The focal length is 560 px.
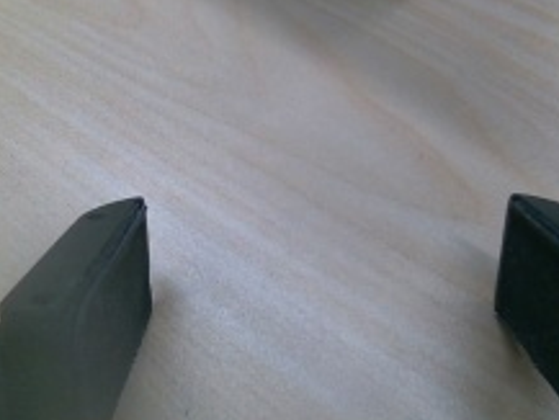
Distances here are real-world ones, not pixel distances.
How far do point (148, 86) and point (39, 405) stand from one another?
0.09m

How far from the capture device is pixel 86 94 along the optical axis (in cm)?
13.3

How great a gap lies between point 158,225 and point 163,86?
0.04 meters

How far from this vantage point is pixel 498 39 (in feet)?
0.46

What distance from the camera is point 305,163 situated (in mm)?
123

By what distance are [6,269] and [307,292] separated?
6.0 centimetres

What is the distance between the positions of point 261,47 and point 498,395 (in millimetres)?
94

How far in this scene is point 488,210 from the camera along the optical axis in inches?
4.61

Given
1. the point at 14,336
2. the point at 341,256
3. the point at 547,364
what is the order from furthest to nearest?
the point at 341,256 > the point at 547,364 > the point at 14,336

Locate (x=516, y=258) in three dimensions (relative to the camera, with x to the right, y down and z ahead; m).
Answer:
(0.036, 0.007, 0.086)

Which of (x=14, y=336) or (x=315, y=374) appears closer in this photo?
(x=14, y=336)

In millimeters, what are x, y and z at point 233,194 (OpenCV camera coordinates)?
(-10, -3, 119)

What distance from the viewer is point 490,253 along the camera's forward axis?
11.3cm

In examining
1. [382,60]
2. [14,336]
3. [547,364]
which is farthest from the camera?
[382,60]

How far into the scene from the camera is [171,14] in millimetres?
146

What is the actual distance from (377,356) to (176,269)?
4.2 centimetres

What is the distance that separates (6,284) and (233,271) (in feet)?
0.15

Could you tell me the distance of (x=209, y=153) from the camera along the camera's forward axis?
12.4 centimetres

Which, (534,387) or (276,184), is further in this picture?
(276,184)

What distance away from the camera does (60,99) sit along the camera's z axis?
13.2 cm

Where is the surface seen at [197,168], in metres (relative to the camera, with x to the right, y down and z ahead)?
(-0.018, -0.009, 0.122)

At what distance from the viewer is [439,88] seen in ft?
0.44
